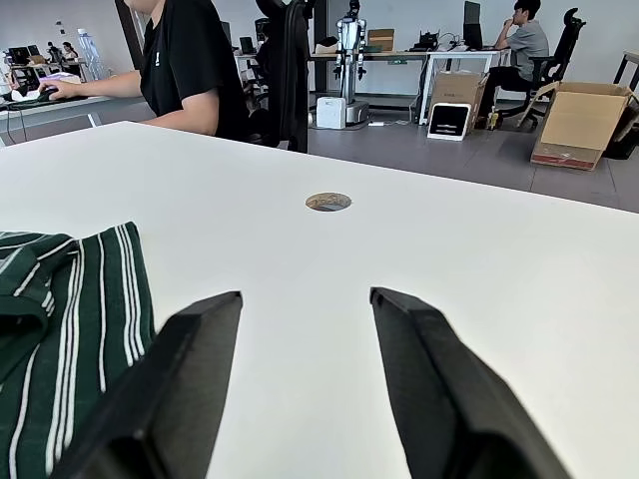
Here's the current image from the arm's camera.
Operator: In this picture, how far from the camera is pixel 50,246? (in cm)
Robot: Around 24.0 centimeters.
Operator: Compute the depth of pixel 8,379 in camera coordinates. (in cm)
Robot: Around 15.8 centimeters.
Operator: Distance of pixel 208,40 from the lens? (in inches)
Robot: That's 31.5 inches.
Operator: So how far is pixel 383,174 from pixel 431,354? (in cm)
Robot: roughly 33.4 centimeters
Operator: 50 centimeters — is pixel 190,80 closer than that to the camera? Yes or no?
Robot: no
